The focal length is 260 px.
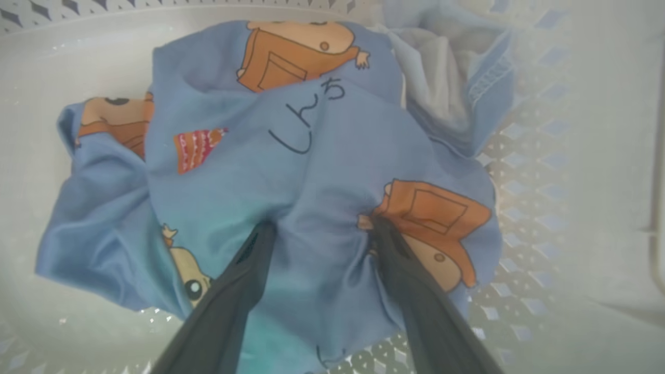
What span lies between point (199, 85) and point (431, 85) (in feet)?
0.297

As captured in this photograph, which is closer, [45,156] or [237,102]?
[237,102]

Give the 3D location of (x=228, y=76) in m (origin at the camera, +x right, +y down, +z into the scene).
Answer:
(-0.040, -0.040, 0.099)

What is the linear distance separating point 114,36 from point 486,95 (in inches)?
6.95

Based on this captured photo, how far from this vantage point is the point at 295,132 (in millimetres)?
89

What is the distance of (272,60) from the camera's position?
3.89 inches

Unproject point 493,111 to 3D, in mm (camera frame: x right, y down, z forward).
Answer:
(68, -29, 106)

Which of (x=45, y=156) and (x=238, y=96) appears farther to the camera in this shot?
(x=45, y=156)

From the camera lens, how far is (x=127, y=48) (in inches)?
4.93

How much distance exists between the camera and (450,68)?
0.105 meters

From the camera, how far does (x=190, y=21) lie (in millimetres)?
128

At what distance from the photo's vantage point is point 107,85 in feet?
0.418

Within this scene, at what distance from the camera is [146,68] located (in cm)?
13.2

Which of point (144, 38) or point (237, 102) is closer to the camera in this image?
point (237, 102)

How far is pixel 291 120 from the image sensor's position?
0.293 feet

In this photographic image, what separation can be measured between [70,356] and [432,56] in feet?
0.803

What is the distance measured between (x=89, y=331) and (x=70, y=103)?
129 millimetres
